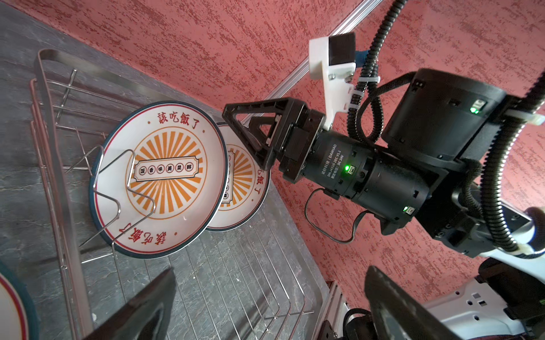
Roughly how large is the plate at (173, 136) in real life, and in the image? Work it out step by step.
Physical size ~ 17.7 cm
Opposite edges: (161, 101), (161, 256)
Size in pixels = 256 - 101 = 155 px
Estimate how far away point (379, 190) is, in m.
0.167
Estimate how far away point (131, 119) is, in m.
0.251
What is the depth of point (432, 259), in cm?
59.3
